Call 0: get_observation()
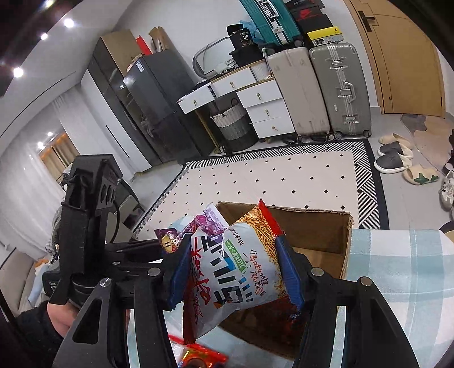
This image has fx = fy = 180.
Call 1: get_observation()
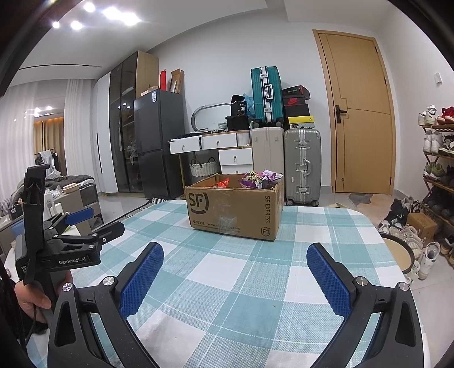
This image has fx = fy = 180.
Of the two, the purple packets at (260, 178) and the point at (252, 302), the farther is the purple packets at (260, 178).
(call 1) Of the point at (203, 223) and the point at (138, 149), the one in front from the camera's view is the point at (203, 223).
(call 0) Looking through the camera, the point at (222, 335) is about 23 cm away.
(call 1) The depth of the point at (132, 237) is 42 cm.
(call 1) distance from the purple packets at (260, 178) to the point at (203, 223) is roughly 18 cm
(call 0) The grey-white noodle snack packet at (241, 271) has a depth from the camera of 10 cm.
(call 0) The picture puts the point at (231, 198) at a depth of 139 cm.
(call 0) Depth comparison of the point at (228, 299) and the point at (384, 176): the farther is the point at (384, 176).
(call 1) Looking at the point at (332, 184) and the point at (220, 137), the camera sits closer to the point at (220, 137).
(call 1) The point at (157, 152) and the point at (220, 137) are 101 cm apart.
